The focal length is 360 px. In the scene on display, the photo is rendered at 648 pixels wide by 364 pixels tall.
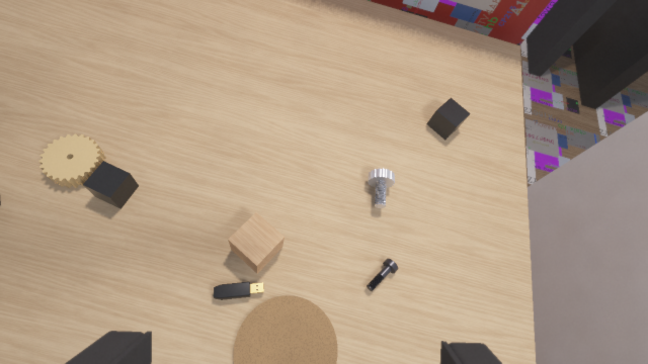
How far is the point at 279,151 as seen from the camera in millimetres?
400

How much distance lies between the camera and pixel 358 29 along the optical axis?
50.5cm

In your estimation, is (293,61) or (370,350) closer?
(370,350)

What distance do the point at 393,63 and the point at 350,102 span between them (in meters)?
0.10

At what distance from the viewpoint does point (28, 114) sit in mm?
372

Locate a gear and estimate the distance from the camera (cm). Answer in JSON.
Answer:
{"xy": [71, 160], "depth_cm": 34.1}

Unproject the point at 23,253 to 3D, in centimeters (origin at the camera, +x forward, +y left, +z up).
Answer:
(31.5, 26.5, -6.3)

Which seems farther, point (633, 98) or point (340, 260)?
point (633, 98)

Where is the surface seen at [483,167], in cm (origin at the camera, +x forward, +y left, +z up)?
(43.4, -19.5, 1.8)

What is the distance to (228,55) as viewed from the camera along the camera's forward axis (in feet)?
1.47

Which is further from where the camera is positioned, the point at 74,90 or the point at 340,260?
the point at 74,90

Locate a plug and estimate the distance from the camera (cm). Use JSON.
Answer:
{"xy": [237, 290], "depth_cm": 31.7}

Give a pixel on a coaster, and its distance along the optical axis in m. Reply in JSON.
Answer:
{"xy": [286, 334], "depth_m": 0.316}

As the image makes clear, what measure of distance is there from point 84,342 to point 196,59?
0.32 m

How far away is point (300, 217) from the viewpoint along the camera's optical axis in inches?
14.54

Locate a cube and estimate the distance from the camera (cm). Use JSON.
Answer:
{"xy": [111, 184], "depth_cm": 32.5}

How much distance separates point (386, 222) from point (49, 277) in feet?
1.04

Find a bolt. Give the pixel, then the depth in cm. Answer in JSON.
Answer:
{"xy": [383, 273], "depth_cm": 34.6}

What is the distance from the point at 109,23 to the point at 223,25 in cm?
13.6

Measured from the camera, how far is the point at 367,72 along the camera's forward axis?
0.47m

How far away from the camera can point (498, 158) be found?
44.4 cm

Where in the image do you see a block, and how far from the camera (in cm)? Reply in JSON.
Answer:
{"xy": [256, 243], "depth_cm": 31.5}

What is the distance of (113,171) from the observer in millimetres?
331
